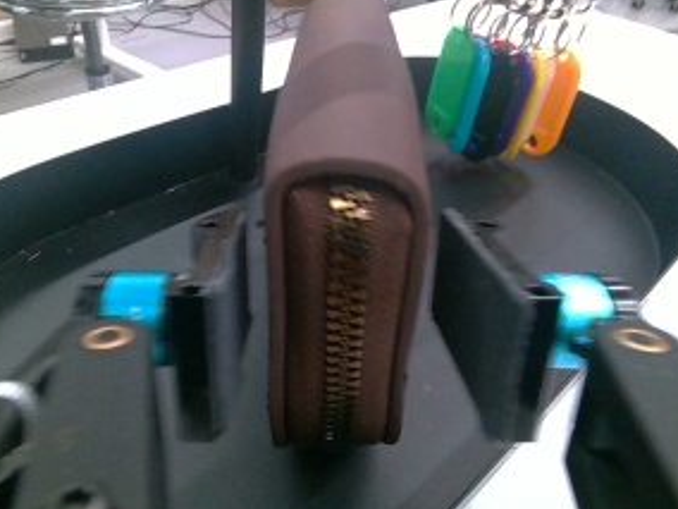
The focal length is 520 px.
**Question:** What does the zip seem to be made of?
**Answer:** The zip's teeth look like brass-coloured metal.

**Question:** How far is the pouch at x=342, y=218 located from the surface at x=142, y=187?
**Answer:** Just about 13.7 centimeters.

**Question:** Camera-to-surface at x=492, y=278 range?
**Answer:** 8.8 centimeters or so.

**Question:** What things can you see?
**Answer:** A brown zippered case, a bunch of colourful key tags on rings, a dark round tray and the gripper's jaws are in view.

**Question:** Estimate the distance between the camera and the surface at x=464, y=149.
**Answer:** The surface at x=464, y=149 sits about 22.3 centimeters away.

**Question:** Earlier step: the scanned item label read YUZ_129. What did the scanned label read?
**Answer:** The scanned label read YUZ_129.

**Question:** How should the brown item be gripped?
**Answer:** Close the jaws gently on its two flat sides so the soft case isn't crushed.

